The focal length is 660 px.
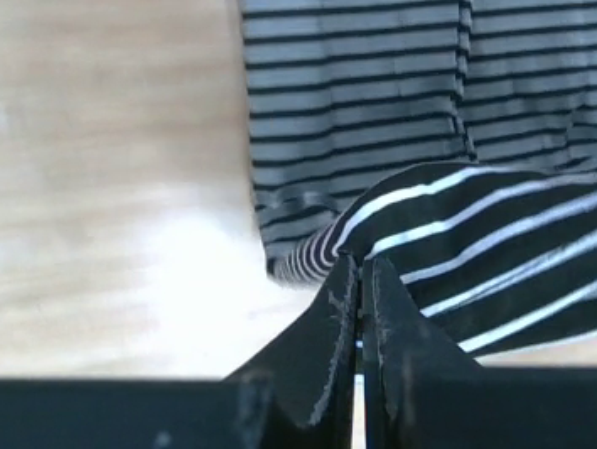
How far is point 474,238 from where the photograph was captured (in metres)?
0.168

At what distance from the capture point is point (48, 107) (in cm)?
25.5

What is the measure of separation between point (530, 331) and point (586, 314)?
1.7 cm

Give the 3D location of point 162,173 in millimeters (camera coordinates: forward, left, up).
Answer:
(269, 53, 21)

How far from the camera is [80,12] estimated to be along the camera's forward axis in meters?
0.248

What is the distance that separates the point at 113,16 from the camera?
25.0cm

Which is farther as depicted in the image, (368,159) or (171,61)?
(368,159)

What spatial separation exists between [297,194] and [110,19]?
0.097 meters

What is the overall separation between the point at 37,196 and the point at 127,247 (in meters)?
0.038

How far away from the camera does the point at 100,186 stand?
26.6cm

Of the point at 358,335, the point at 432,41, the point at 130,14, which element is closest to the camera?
the point at 358,335

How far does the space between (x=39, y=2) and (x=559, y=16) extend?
0.214m

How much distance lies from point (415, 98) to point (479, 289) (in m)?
0.133

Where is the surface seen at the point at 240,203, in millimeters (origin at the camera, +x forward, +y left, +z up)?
(278, 23, 9)

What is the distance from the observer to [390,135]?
279mm

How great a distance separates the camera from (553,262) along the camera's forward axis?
0.163 metres

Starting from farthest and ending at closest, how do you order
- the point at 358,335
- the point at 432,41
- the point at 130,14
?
the point at 432,41
the point at 130,14
the point at 358,335

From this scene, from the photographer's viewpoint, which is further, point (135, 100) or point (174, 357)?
point (174, 357)

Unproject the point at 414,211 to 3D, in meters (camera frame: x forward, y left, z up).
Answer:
(0.171, -0.030, 0.003)

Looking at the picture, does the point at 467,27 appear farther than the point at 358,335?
Yes

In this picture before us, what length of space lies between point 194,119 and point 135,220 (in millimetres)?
46

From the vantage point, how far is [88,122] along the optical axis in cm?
25.9

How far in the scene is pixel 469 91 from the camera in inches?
11.09
